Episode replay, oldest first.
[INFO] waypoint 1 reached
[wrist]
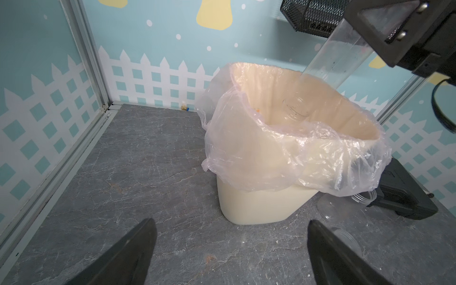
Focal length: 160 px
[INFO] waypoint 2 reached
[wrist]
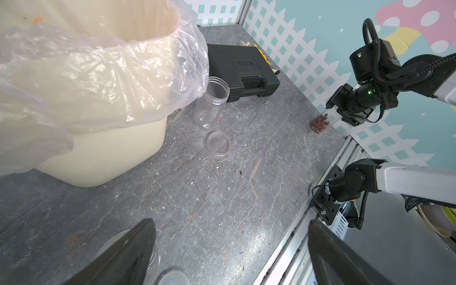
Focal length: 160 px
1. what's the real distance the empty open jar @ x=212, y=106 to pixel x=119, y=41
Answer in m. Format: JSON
{"result_m": 0.236}
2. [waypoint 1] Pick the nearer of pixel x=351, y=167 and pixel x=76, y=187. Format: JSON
{"result": "pixel x=351, y=167"}
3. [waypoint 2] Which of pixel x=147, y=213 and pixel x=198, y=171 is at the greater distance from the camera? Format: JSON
{"result": "pixel x=198, y=171"}
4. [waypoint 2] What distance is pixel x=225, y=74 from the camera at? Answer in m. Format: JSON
{"result_m": 0.471}
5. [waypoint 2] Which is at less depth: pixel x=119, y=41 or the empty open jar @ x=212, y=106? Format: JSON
{"result": "pixel x=119, y=41"}
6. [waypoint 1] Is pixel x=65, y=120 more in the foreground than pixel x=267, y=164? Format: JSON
{"result": false}
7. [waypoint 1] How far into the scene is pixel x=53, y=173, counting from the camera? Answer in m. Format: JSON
{"result_m": 0.386}
